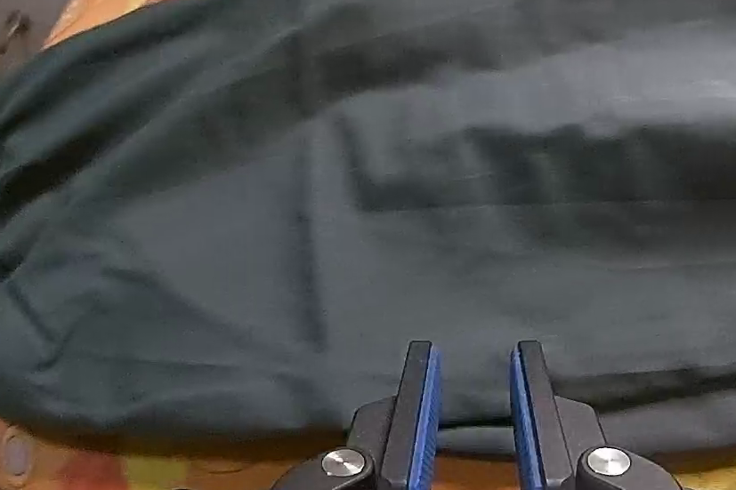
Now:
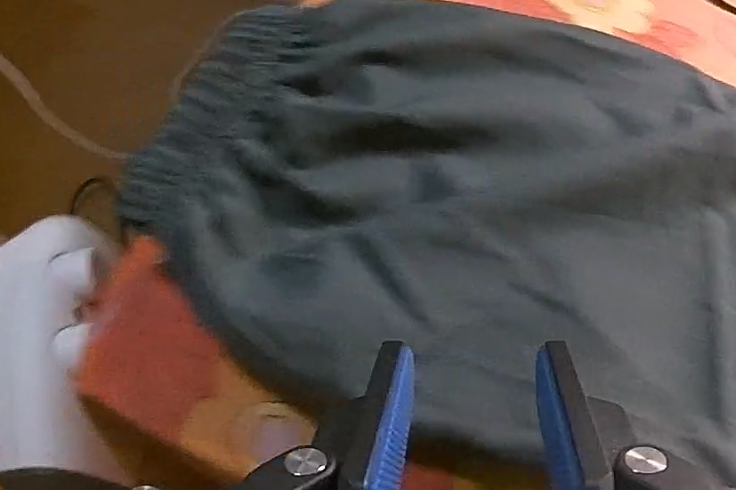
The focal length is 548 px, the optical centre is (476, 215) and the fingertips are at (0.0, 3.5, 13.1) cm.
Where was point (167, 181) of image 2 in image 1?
out of view
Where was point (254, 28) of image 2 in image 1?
out of view
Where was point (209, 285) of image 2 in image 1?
out of view
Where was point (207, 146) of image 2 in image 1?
out of view
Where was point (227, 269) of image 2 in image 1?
out of view
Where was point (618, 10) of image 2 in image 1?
out of view
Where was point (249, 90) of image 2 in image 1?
out of view
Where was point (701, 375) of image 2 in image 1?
[298, 296]
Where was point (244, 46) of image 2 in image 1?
out of view
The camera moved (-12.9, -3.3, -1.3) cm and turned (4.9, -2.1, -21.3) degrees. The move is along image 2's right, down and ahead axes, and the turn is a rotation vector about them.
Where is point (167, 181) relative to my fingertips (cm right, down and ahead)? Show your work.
In image 1: out of view, so can't triangulate
Depth by eye ≈ 16.1 cm
Right of the camera ≈ -10.2 cm
Down from the camera ≈ -1.1 cm
Offset = (right, down, depth) - fingertips = (-10.2, -1.1, 16.1) - (0.0, 3.5, 13.1) = (-10.2, -4.6, 3.0) cm
Would the fingertips close on that exact spot? no
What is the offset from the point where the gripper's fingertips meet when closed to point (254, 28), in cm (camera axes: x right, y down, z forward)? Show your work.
In image 1: out of view, so can't triangulate
Depth by eye ≈ 19.3 cm
Right of the camera ≈ -8.7 cm
Down from the camera ≈ -7.3 cm
Offset = (right, down, depth) - fingertips = (-8.7, -7.3, 19.3) - (0.0, 3.5, 13.1) = (-8.7, -10.8, 6.2) cm
Would the fingertips close on that exact spot? no
